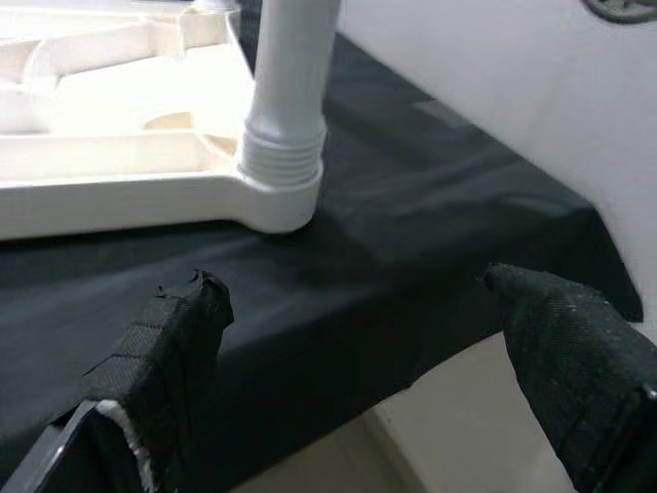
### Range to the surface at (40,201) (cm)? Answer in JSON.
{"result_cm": 21.1}

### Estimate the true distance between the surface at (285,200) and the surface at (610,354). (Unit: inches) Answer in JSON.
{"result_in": 7.6}

